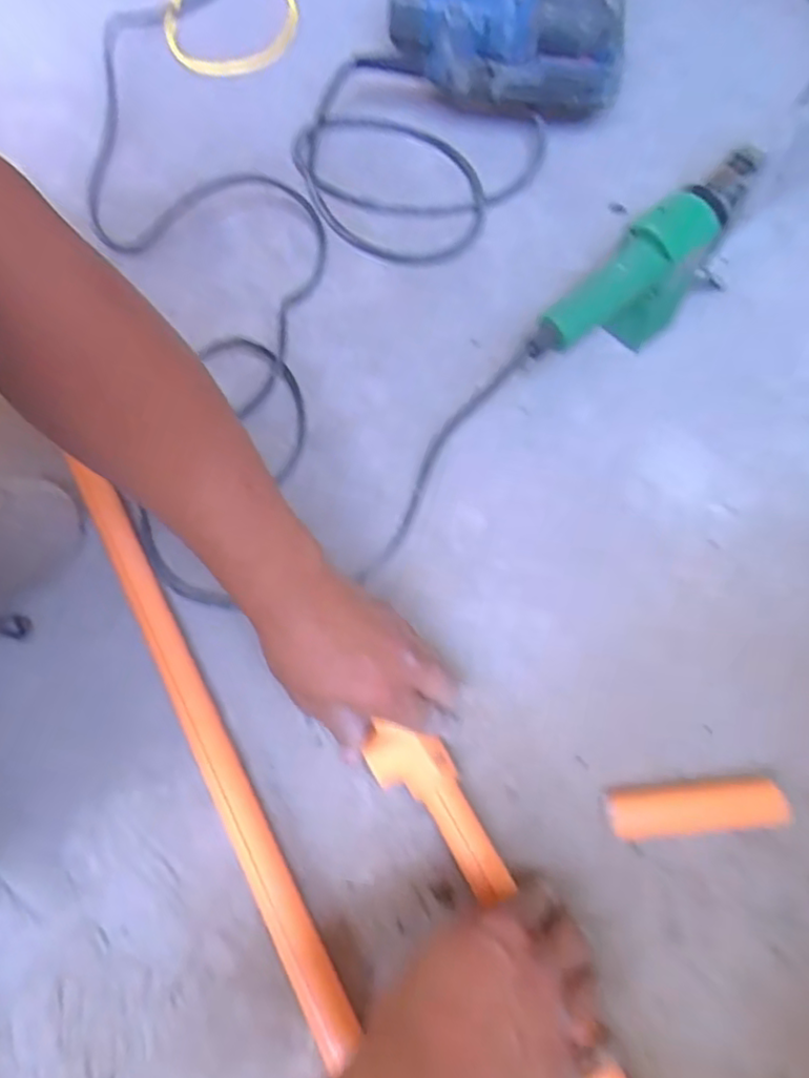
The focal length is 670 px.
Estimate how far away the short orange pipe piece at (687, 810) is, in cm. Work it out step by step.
Edge pixels: (609, 817), (787, 798)
Physical span parallel to the image plane ≈ 11.6 cm
Span in the image = √((787 - 609)² + (817 - 798)²) = 179 px
Depth = focal length × physical span / span in the image = 670 × 11.6 / 179 = 43.4 cm
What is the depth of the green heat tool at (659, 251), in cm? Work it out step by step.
Edge pixels: (534, 355), (743, 148)
Physical span parallel to the image plane ≈ 24.1 cm
Span in the image = √((743 - 534)² + (355 - 148)²) = 294 px
Depth = focal length × physical span / span in the image = 670 × 24.1 / 294 = 54.9 cm
